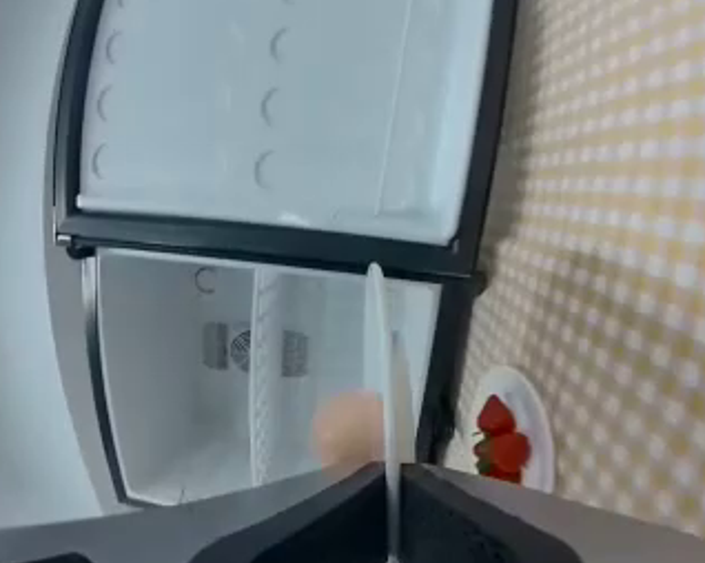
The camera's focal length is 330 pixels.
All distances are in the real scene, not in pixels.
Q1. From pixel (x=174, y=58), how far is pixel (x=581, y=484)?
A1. 49.1 cm

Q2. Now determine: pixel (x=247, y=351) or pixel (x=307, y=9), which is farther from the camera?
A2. pixel (x=247, y=351)

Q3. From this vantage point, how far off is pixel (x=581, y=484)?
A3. 16.2 cm

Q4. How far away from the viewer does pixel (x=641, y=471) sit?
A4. 12.0 cm

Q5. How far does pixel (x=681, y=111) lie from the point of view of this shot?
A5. 11.5 cm

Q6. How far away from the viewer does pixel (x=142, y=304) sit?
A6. 46.5 cm

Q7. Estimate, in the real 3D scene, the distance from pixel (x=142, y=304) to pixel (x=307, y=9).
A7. 43.3 cm

